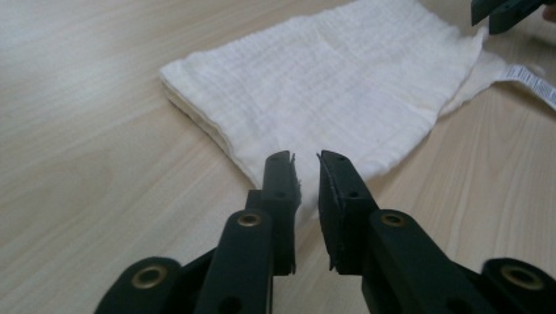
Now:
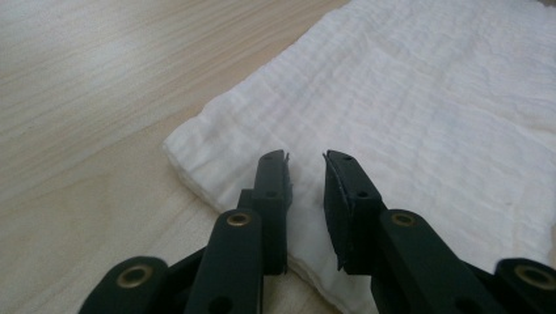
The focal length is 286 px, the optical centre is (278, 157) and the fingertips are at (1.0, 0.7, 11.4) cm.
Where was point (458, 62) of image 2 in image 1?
[384, 63]
